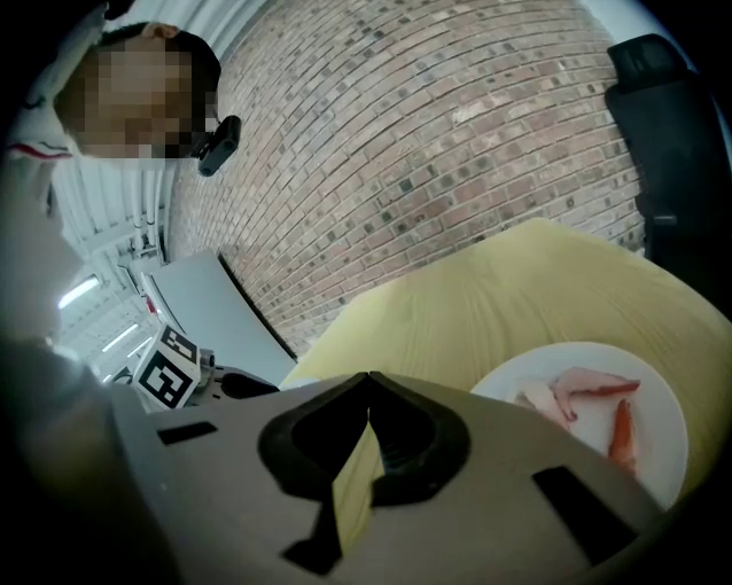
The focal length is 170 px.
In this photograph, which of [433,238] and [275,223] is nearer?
[433,238]

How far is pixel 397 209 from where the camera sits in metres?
0.594

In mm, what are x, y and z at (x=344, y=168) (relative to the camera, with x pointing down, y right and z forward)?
(-479, -83, 573)

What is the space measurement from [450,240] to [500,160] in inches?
13.08

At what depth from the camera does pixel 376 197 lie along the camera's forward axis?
59.6cm

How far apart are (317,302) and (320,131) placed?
33.29 inches

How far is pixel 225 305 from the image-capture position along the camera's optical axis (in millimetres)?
1061

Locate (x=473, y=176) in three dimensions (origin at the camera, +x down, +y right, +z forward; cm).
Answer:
(-38.1, 35.4, 44.5)

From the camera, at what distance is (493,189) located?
0.440 meters

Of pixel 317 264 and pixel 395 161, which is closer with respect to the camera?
pixel 395 161

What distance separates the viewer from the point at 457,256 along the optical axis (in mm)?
397

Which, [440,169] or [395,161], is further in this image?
[395,161]

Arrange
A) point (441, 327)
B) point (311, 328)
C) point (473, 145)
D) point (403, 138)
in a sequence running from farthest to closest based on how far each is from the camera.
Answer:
1. point (311, 328)
2. point (403, 138)
3. point (473, 145)
4. point (441, 327)

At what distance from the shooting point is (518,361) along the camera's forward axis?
0.348ft

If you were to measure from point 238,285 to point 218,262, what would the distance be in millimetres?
247

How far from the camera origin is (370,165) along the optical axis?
21.33 inches

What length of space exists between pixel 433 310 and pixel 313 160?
2.408ft

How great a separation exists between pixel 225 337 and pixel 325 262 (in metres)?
0.921

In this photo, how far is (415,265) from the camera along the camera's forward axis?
26.67 inches

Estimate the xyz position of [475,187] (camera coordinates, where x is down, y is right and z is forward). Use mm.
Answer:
(-347, 365, 460)

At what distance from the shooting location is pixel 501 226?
48.6 cm

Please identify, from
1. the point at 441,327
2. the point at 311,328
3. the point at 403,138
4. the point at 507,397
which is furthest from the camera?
the point at 311,328

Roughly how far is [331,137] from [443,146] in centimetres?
42.1
